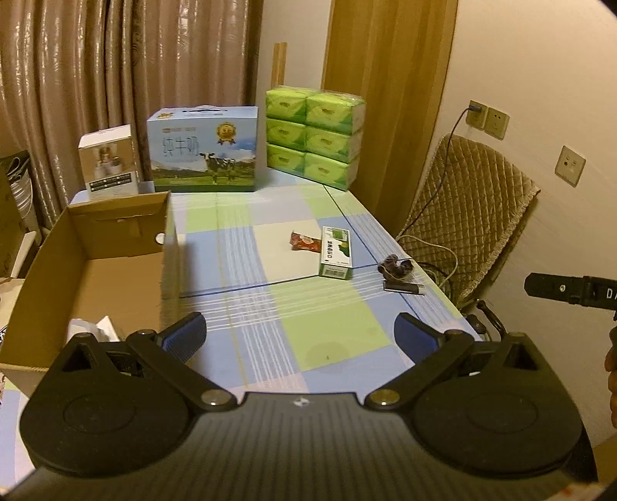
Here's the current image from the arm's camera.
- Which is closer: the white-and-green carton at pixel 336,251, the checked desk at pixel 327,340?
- Between the white-and-green carton at pixel 336,251 and the checked desk at pixel 327,340, the lens is nearest to the checked desk.
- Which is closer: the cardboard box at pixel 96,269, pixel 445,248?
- Between the cardboard box at pixel 96,269 and pixel 445,248, the lens is nearest to the cardboard box at pixel 96,269.
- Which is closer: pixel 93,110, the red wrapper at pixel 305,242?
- Between pixel 93,110 and the red wrapper at pixel 305,242, the lens is nearest to the red wrapper at pixel 305,242.
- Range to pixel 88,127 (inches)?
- From the lens, pixel 88,127 is about 44.9 in away.
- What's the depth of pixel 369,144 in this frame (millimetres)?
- The range from the camera to pixel 369,144 is 923 mm.
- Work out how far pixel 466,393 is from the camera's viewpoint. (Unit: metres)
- Measured from the camera, pixel 466,393 is 0.054 m away.
